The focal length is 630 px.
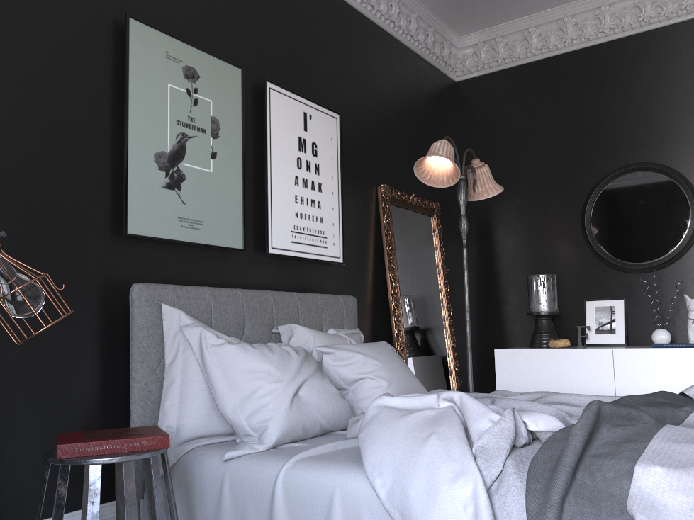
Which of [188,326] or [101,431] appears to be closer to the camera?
[101,431]

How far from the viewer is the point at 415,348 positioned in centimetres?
489

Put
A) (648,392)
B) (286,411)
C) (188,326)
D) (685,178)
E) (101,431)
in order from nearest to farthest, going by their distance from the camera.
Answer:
1. (101,431)
2. (286,411)
3. (188,326)
4. (648,392)
5. (685,178)

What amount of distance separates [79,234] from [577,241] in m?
4.20

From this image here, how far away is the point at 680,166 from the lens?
509 cm

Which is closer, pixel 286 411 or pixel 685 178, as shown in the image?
pixel 286 411

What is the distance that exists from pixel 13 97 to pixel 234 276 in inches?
55.6

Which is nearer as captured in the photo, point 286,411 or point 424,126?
point 286,411

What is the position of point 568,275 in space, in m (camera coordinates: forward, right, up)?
(5.52, 1.95, -0.14)

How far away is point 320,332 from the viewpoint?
361 cm

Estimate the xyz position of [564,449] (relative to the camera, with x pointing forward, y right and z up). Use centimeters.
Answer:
(177, 62, -54)

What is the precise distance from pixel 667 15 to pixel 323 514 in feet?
16.4

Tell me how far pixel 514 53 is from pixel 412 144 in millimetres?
1472

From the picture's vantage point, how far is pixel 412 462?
6.59ft

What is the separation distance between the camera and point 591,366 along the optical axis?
4.72 metres

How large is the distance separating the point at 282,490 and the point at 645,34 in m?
4.95

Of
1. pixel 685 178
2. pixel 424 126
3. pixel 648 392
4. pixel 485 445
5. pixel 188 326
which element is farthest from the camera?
pixel 424 126

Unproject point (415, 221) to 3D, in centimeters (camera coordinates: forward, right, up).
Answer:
(527, 58, 32)

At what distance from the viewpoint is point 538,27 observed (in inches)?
228

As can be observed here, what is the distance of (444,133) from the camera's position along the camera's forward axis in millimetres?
5998

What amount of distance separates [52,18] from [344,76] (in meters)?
2.28

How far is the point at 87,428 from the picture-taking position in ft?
8.93

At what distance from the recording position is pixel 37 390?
2.56 m
